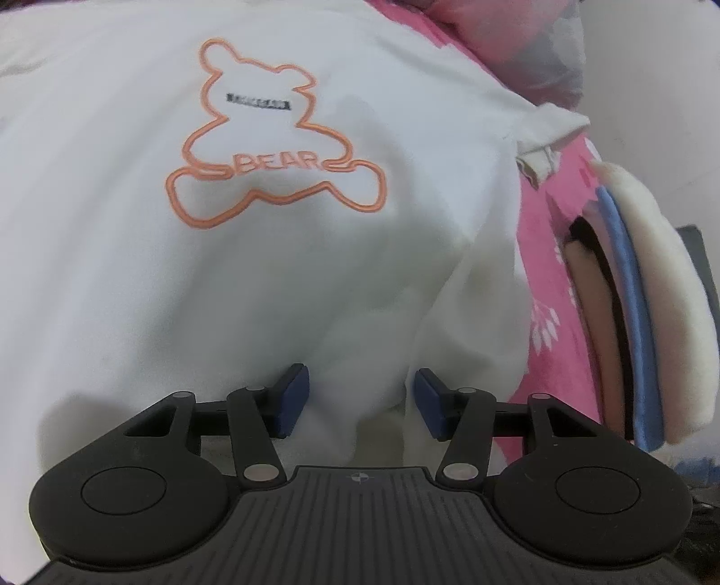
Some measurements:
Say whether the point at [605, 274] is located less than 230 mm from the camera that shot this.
No

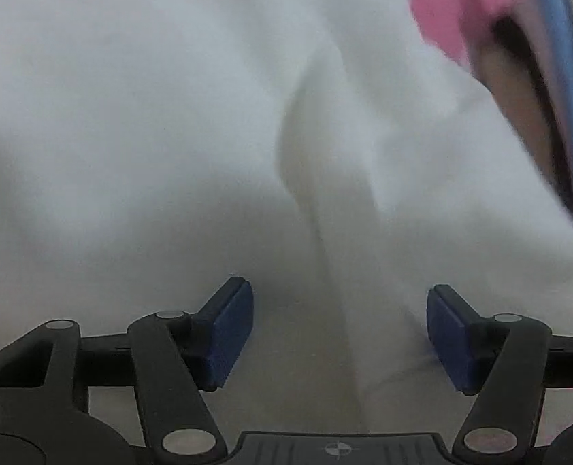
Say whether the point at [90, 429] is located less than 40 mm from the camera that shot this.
No

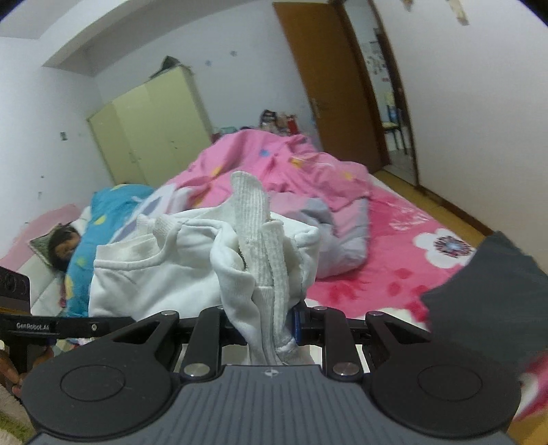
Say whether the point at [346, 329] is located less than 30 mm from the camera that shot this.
No

